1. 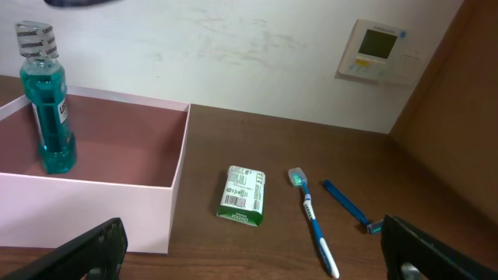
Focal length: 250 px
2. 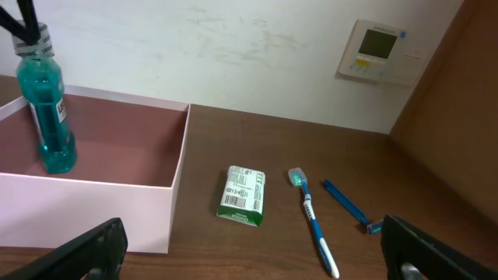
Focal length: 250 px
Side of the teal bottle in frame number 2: left.
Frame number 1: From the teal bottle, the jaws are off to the right as seen in the photo.
